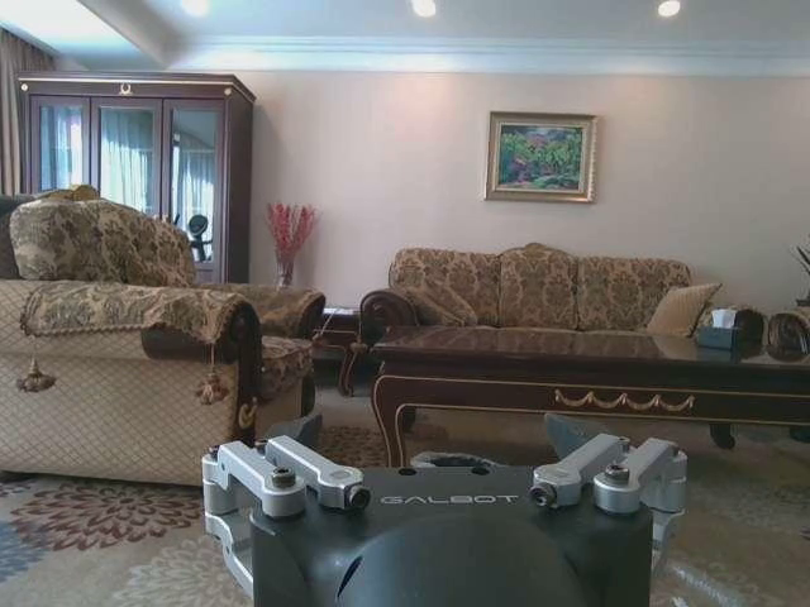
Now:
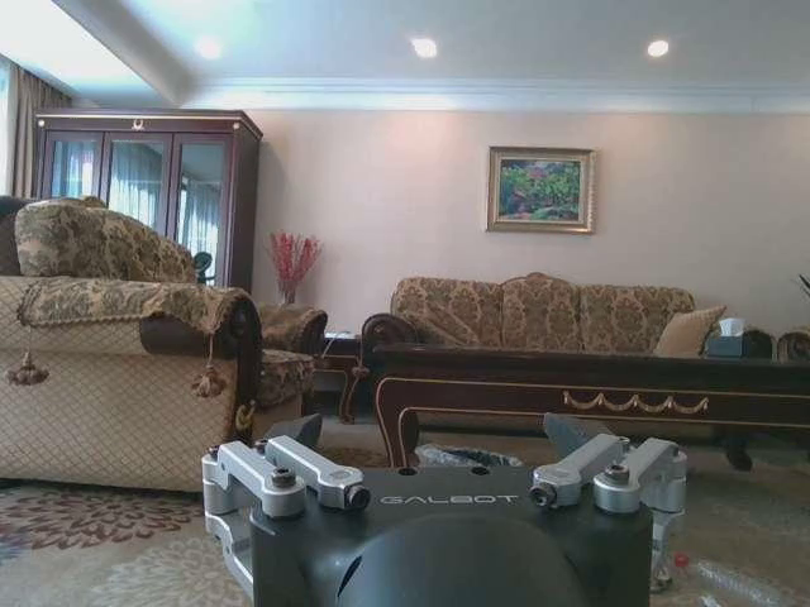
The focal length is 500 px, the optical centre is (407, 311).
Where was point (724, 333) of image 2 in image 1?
[716, 324]
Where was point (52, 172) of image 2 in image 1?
[40, 139]
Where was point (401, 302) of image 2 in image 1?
[399, 274]
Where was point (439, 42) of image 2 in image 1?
[438, 2]
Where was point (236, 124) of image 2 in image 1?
[227, 89]
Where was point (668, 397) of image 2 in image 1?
[656, 396]
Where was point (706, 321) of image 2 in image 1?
[701, 298]
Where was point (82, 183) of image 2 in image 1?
[72, 152]
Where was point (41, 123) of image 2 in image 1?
[24, 87]
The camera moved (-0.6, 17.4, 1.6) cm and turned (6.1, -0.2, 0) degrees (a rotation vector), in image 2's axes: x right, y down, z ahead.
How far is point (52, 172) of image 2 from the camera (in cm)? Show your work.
In image 1: (40, 139)
Lens distortion: small
Corrected for the turn = (40, 139) rotated by (-6.1, 0.2, 0) degrees = (54, 197)
Parallax in y = 197 - 172 = 25 px
Pixels from centre = 197 - 311 = -114 px
Depth = (focal length * move down - pixels from centre * move ahead) / parallax = (500 * 17.4 - (-114) * 1.6) / 25 = (8700 - (-182.4)) / 25 = 8882.4 / 25 = 355.3 cm
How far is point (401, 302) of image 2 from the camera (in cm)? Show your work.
In image 1: (399, 274)
Lens distortion: small
Corrected for the turn = (399, 274) rotated by (-6.1, 0.2, 0) degrees = (401, 327)
Parallax in y = 327 - 302 = 25 px
Pixels from centre = 327 - 311 = 16 px
Depth = (focal length * move down - pixels from centre * move ahead) / parallax = (500 * 17.4 - 16 * 1.6) / 25 = (8700 - 25.6) / 25 = 8674.4 / 25 = 347.0 cm
